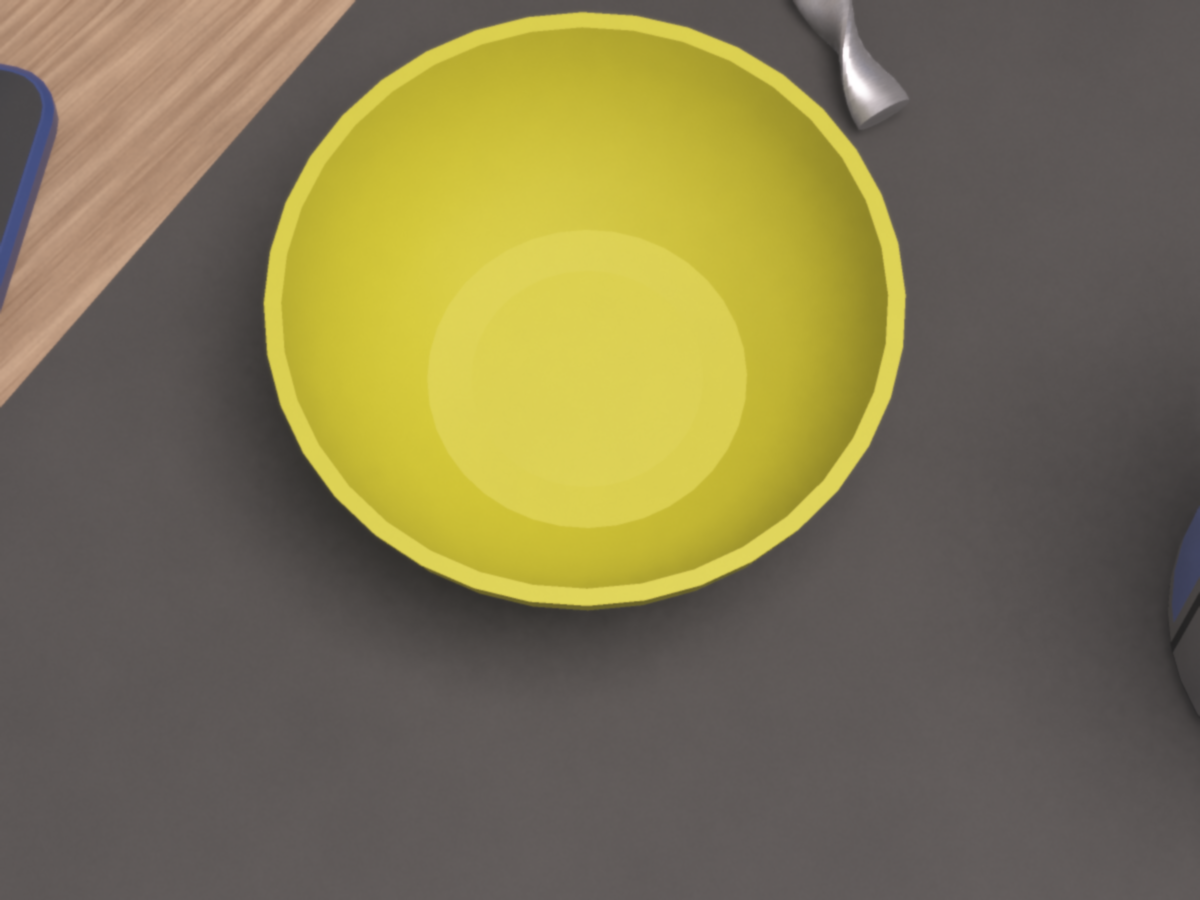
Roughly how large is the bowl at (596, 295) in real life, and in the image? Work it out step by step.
True size ≈ 11.2 cm
Edges: (367, 525), (801, 91)
Apparent size = sqrt((801 - 367)^2 + (525 - 91)^2) = 614 px
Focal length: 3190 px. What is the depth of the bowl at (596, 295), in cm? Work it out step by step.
Distance = focal length * true size / apparent size = 3190 * 11.2 / 614 = 58.2 cm
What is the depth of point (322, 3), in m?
0.628
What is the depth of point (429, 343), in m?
0.598
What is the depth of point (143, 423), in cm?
59.8
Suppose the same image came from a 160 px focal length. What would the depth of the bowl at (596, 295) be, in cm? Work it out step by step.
Distance = focal length * true size / apparent size = 160 * 11.2 / 614 = 2.9 cm
